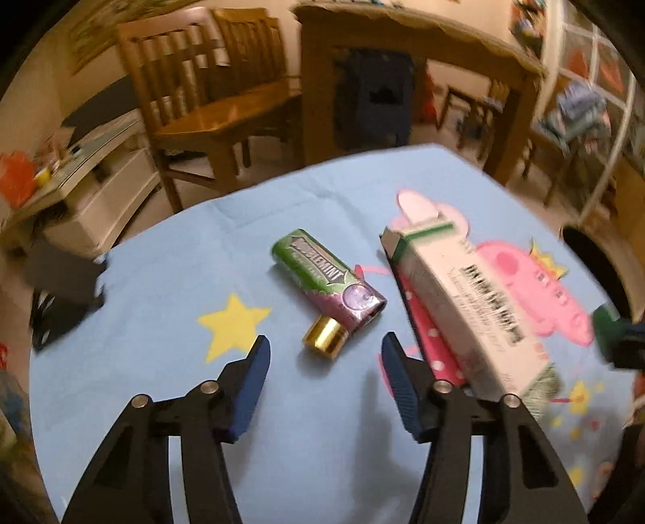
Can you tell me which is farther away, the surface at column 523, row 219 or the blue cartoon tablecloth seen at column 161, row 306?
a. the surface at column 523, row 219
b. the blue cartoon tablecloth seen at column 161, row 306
a
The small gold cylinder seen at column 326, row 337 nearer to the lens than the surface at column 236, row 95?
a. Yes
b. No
a
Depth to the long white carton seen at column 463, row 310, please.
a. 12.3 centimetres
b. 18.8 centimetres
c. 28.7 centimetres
a
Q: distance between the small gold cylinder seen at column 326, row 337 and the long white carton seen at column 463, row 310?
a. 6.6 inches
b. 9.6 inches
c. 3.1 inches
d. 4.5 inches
c
